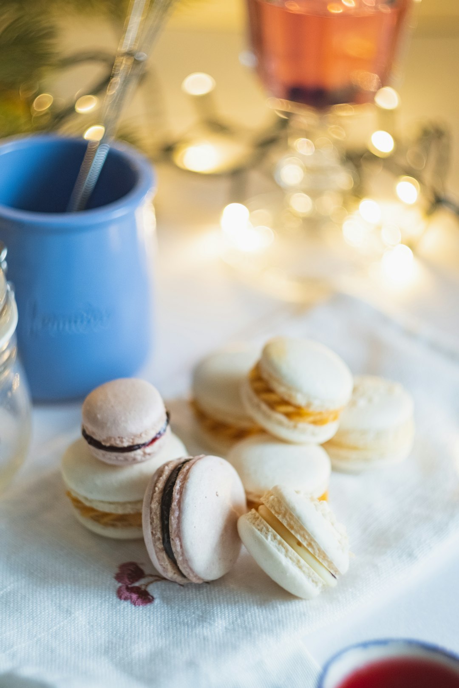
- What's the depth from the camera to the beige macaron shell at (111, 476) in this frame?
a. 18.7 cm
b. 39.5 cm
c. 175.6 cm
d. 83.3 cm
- b.
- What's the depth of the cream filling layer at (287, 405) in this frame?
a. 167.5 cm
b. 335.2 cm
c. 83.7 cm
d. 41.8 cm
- d.
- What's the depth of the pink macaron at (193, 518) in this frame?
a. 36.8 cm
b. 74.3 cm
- a.
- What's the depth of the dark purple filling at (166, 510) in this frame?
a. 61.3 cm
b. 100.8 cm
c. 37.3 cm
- c.
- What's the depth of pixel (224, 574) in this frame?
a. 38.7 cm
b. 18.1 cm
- a.
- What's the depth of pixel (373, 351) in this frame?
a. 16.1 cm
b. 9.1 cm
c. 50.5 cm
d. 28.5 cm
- c.
